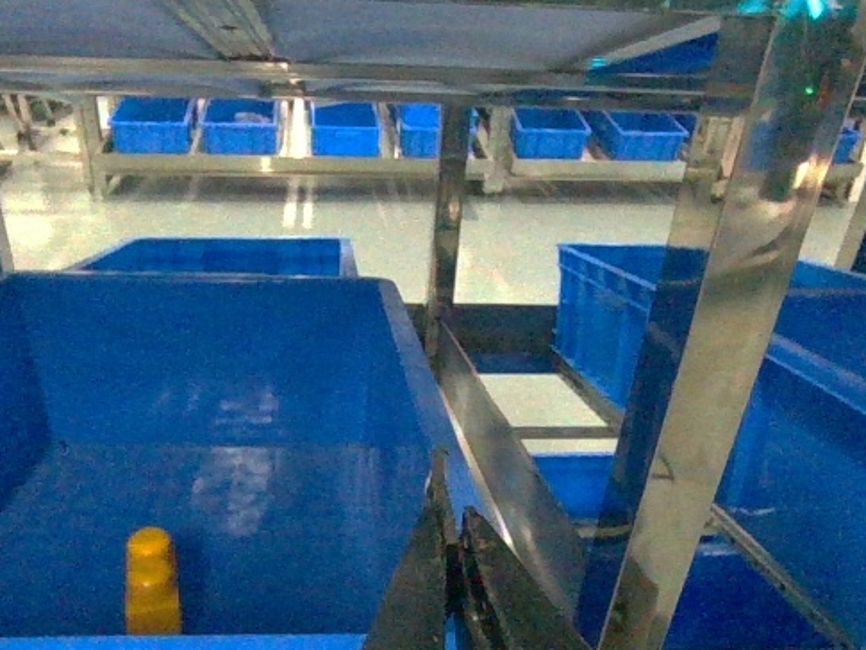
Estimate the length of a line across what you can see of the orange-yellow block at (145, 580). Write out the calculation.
Real size ≈ 2.8 cm
Endpoints: (127, 580), (175, 580)
Apparent size = 175 − 127 = 48 px
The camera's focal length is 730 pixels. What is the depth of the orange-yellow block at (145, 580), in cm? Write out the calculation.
Distance from the camera = focal length × real size / apparent size = 730 × 2.8 / 48 = 42.6 cm
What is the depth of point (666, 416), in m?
0.321
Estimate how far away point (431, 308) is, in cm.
110.3
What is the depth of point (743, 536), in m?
0.619
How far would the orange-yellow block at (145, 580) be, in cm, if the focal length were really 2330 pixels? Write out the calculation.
Distance from the camera = focal length × real size / apparent size = 2330 × 2.8 / 48 = 135.9 cm
